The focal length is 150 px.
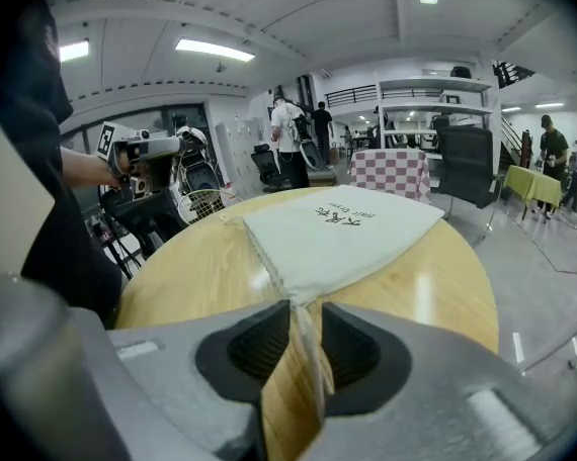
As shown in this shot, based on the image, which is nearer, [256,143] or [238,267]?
[238,267]

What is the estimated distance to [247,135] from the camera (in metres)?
3.32

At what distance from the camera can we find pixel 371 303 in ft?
0.40

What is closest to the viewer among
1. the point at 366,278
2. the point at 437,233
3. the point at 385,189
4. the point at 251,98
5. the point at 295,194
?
the point at 366,278

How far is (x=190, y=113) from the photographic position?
2.85 metres

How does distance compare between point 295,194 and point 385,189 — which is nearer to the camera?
point 295,194

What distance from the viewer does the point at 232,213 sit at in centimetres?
42.9

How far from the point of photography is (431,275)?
0.391 ft

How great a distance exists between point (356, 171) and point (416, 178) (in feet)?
1.73

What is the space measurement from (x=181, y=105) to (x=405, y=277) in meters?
4.68

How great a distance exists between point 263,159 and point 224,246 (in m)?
3.20

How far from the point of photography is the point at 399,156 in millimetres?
982

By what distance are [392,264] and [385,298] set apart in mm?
48

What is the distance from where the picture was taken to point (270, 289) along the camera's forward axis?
17.2 centimetres

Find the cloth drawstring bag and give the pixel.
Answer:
(339,229)

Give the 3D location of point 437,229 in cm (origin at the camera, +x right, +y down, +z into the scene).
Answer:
(22.4, 0.0, 17.1)

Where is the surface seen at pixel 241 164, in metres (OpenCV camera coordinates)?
(-1.115, -1.536, 3.365)

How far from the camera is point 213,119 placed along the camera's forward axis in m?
3.00
